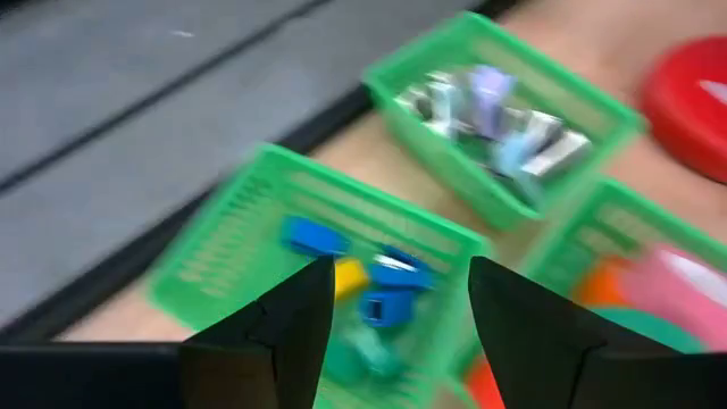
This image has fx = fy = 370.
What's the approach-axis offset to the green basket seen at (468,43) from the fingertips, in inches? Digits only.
9.1
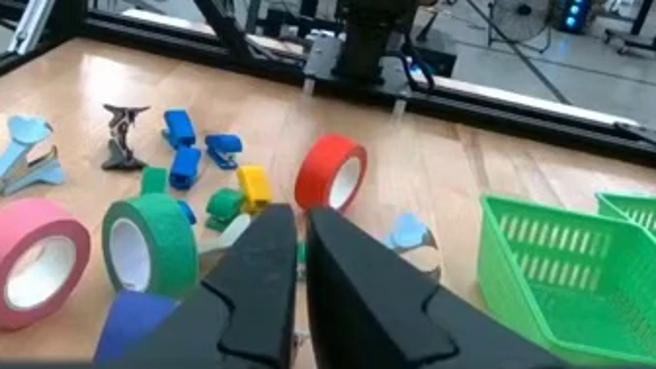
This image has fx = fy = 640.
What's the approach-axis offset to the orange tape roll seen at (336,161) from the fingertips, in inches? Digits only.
12.5
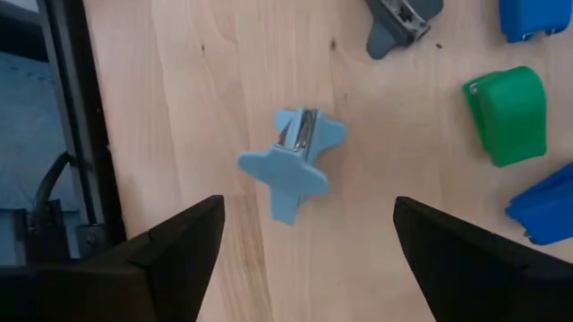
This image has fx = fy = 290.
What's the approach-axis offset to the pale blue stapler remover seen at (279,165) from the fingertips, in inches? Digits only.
0.3
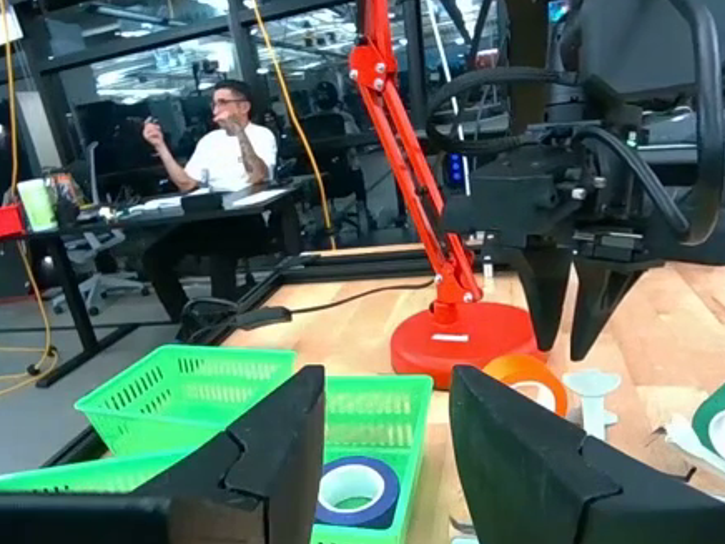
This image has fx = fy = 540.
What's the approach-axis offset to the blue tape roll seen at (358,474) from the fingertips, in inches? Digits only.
7.7
